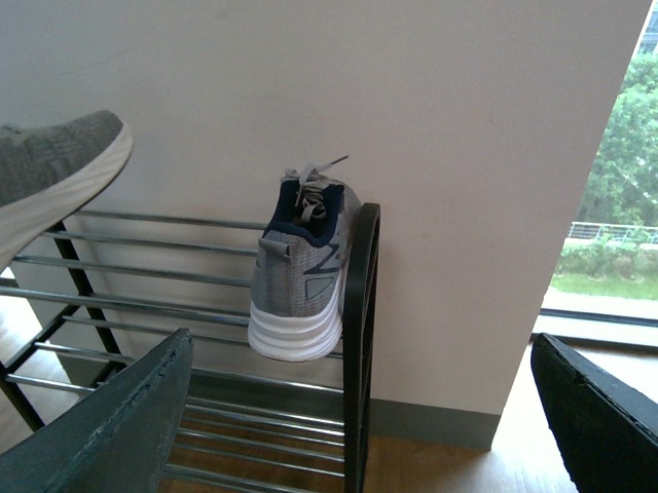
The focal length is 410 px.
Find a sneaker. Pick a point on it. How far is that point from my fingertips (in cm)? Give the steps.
Where the fingertips would meet: pixel (361, 343), depth ≈ 10.0 cm
Sneaker: pixel (295, 324), depth ≈ 31.9 cm
Forward = object depth − fingertip depth = 31.9 − 10.0 = 21.9 cm
Right of the fingertips ≈ -3.4 cm
Down from the fingertips ≈ 3.4 cm
Total distance = √(forward² + right² + down²) = √(21.9² + (-3.4)² + 3.4²) = 22.4 cm
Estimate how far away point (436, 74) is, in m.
0.455
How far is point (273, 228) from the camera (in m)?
0.292
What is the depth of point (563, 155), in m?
0.483
